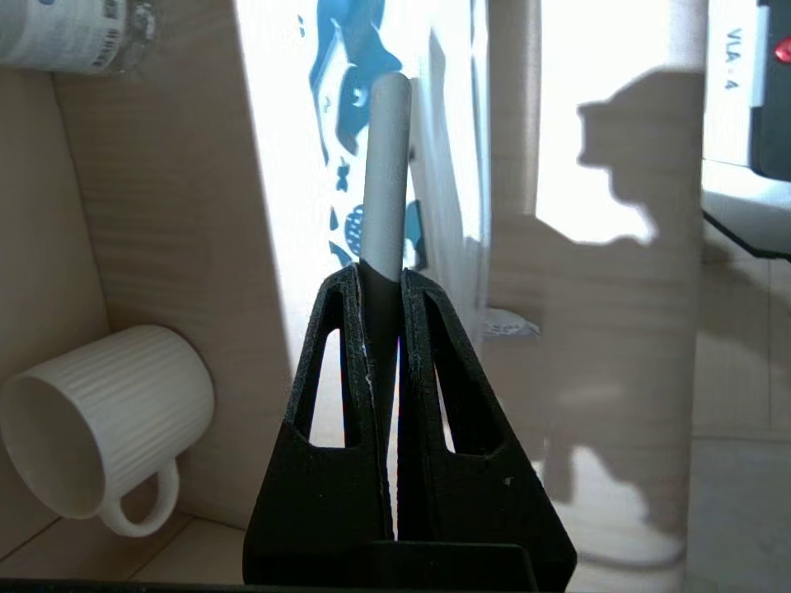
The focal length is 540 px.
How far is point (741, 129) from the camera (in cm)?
59.1
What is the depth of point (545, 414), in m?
0.265
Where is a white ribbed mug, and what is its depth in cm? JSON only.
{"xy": [107, 408], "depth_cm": 28.6}
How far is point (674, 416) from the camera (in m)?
0.249
